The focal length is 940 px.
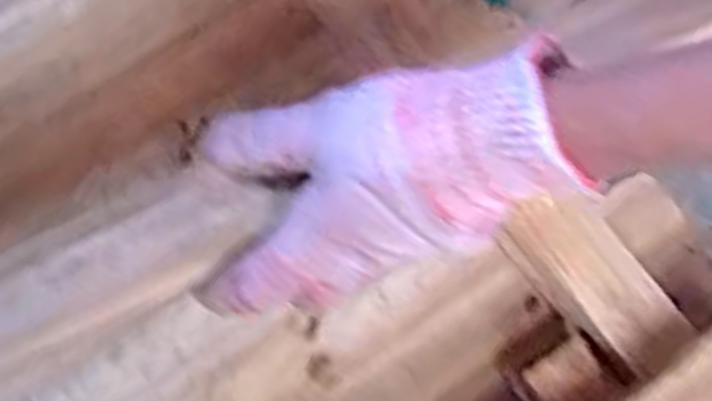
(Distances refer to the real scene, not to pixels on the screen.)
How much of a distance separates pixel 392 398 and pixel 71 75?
9.92 inches

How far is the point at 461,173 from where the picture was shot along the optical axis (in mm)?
352

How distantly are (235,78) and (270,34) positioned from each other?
0.034 m

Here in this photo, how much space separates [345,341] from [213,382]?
2.91 inches

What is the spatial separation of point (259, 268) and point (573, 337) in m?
0.200

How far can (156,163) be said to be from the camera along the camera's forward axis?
51.8 cm

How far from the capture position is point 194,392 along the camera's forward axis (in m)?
0.488

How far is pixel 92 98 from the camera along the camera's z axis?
1.714ft

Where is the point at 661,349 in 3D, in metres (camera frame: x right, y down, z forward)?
(0.159, 0.078, 0.515)

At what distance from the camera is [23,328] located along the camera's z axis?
365 mm

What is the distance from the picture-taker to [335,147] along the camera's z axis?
36.7 cm

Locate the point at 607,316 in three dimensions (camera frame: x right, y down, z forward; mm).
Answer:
(130, 60, 511)

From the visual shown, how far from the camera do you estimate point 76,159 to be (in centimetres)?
51.1

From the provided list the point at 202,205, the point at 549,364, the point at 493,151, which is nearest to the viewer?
the point at 493,151

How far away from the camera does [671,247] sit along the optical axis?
0.549 m

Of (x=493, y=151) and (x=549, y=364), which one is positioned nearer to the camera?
(x=493, y=151)

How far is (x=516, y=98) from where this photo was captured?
0.338 metres

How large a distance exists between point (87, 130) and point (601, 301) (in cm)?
29.4

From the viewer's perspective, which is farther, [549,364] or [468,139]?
[549,364]

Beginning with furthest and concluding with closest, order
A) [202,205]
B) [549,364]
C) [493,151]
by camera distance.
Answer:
[549,364], [202,205], [493,151]

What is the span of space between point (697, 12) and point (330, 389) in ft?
0.844

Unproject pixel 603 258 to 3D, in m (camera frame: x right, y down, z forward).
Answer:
(0.130, 0.031, 0.518)
